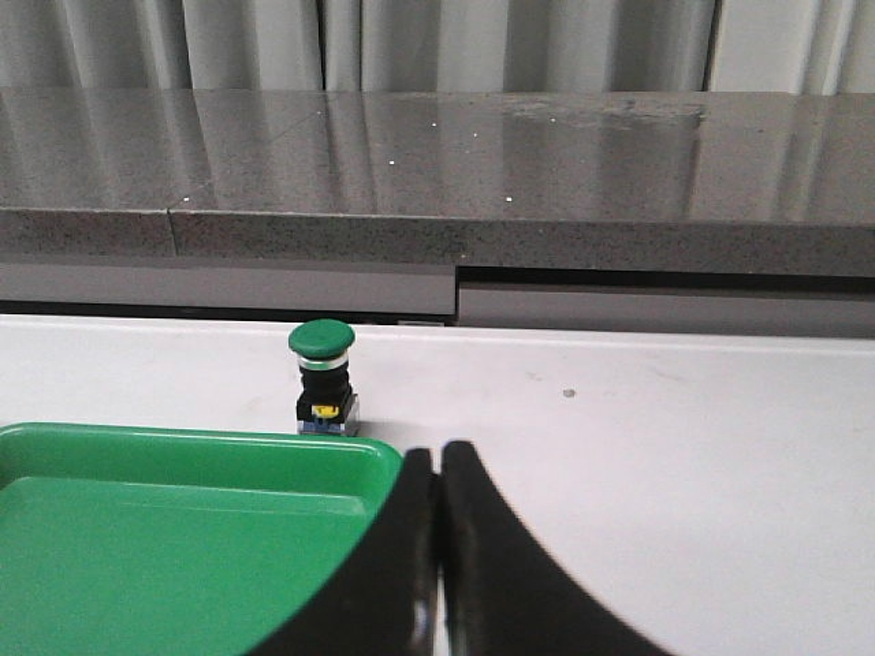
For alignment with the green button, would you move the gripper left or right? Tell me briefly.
The green button? left.
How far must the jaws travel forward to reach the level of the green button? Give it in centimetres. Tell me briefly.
25.8 cm from the fingertips.
